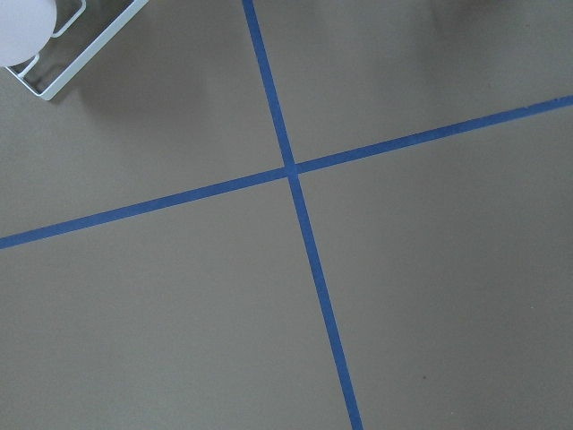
I'd like the distance from the camera to point (x=369, y=135). Measure in meters.
0.392 m.

If I'm looking through this camera, how far away is point (x=505, y=272) (meters)?
0.392 m.

Distance, point (x=277, y=230) to point (x=341, y=339) (meters)?
0.118 m.

Tell me how far into the scene point (x=255, y=77) sits, measured from the camera. Measure in meters.
0.390 m.

What's the range from the camera to point (x=196, y=43) (meters)?
0.390 m.

How far does point (x=277, y=230) lie from the point of view of this shot (meters)?
0.387 m.

